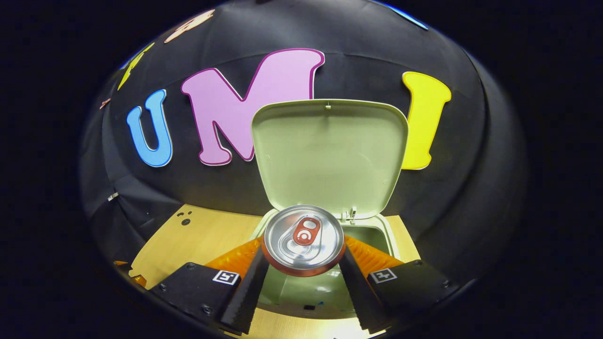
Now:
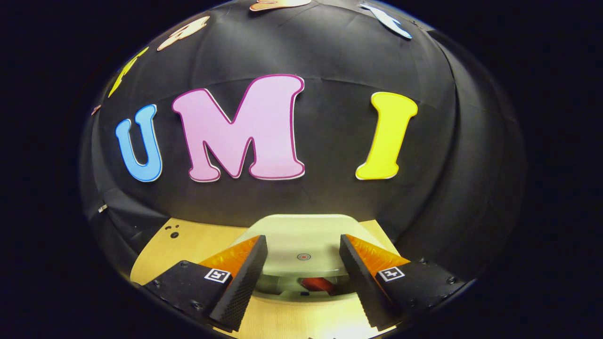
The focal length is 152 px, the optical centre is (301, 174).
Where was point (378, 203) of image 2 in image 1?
[404, 196]
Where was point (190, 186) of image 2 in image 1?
[201, 170]
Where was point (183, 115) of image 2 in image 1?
[192, 96]
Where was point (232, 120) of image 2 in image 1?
[243, 98]
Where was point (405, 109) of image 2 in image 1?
[439, 93]
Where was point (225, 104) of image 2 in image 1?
[236, 82]
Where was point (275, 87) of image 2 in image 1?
[292, 61]
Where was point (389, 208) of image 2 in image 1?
[415, 204]
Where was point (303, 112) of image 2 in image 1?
[325, 87]
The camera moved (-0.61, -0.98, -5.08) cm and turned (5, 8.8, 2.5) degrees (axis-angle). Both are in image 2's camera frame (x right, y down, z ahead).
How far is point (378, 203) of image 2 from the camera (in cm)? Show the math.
Match in image 1: (404, 196)
Lens distortion: too large to triangulate
Estimated depth ≈ 49.8 cm
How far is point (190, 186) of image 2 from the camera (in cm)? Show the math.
Match in image 1: (201, 170)
Lens distortion: too large to triangulate
Estimated depth ≈ 40.3 cm
